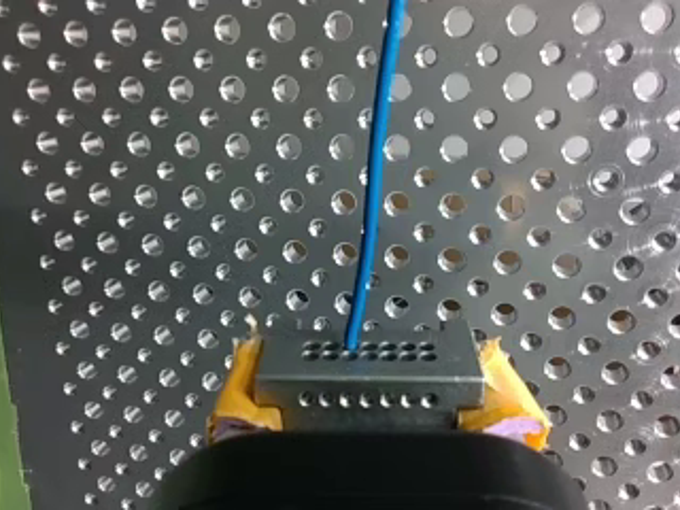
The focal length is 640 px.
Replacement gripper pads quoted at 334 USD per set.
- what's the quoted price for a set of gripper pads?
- 334 USD
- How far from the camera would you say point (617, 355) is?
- 229 millimeters
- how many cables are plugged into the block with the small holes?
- There is one cable.
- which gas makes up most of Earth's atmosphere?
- Nitrogen
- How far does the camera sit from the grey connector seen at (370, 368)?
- 117 millimeters
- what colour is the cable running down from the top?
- The cable is blue.
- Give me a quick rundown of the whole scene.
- A metal block with rows of small holes sits in front of a perforated metal sheet, with a cable running from its top up out of view. Worn yellow-orange pieces sit on either side of the block, and a dark rounded shape fills the bottom of the view.
